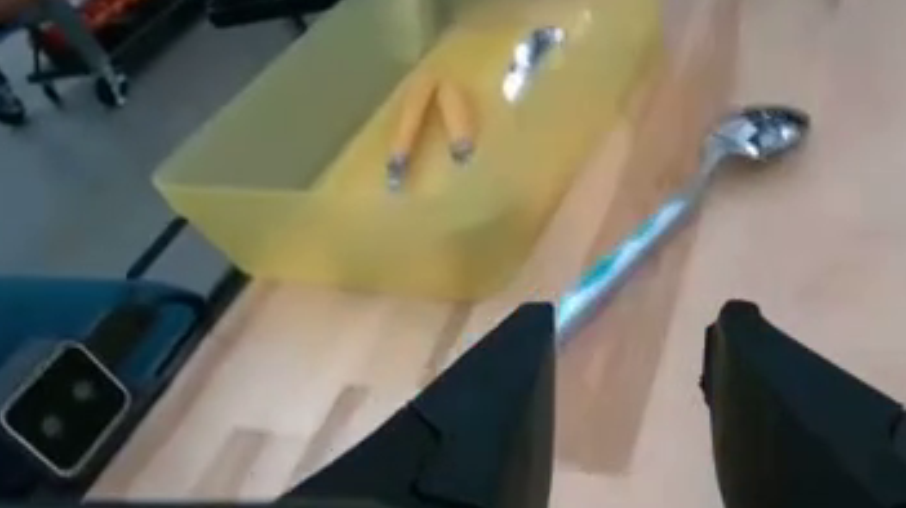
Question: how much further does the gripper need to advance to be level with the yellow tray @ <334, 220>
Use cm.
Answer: 23.7 cm

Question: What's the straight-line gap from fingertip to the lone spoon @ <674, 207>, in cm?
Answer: 25.7 cm

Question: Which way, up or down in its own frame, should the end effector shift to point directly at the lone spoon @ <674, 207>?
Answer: down

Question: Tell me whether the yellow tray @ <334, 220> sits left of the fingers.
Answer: yes

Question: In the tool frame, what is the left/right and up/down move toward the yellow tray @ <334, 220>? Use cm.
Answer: 10.3 cm to the left, 7.8 cm down

